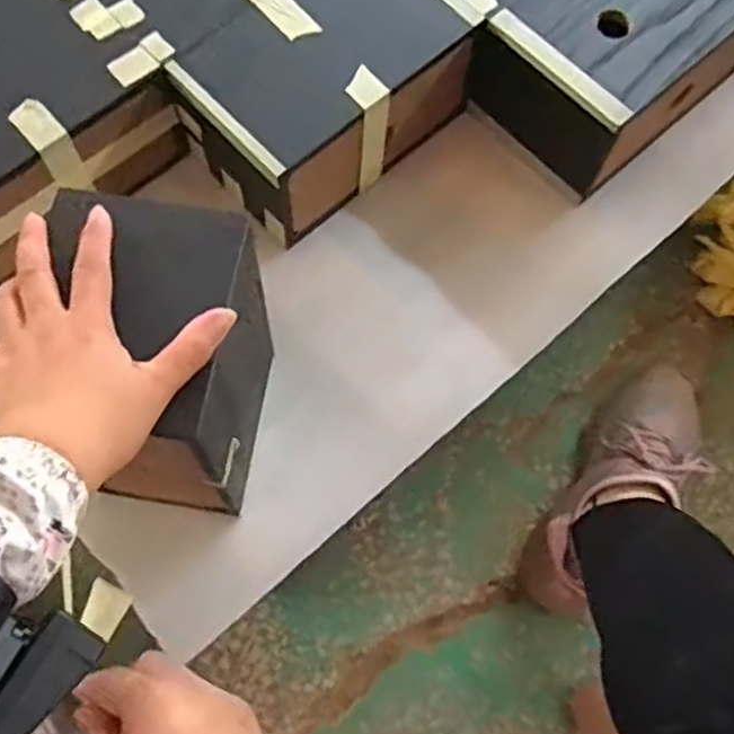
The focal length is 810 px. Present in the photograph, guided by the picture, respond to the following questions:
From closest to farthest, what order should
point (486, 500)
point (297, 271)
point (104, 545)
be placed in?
point (104, 545)
point (297, 271)
point (486, 500)

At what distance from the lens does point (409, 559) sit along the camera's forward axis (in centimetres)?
73.6

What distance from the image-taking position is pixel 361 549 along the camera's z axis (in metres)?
0.735

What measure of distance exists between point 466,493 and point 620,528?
0.562ft

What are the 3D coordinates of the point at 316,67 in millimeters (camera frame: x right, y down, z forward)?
(-39, -228, 616)

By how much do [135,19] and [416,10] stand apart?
22.0 cm

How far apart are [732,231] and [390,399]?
394 millimetres

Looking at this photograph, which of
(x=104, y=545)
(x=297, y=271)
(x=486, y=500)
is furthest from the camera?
(x=486, y=500)

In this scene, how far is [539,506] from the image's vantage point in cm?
75.4

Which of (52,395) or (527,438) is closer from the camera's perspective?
(52,395)

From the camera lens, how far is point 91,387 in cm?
37.8

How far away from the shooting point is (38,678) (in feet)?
1.092

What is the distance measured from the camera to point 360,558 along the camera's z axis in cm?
73.4

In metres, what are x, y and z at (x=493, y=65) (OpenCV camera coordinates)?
(0.111, -0.265, 0.717)

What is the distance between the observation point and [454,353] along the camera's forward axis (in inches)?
26.31

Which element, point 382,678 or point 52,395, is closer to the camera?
point 52,395

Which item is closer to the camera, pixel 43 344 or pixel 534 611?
pixel 43 344

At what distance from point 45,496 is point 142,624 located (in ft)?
0.871

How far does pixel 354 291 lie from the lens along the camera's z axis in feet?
2.253

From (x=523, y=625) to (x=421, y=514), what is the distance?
0.133 metres

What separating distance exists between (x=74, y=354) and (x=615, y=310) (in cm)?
58.8

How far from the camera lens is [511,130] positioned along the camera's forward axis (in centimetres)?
72.3

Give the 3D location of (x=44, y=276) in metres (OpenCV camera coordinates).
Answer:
(-0.167, -0.046, 0.413)
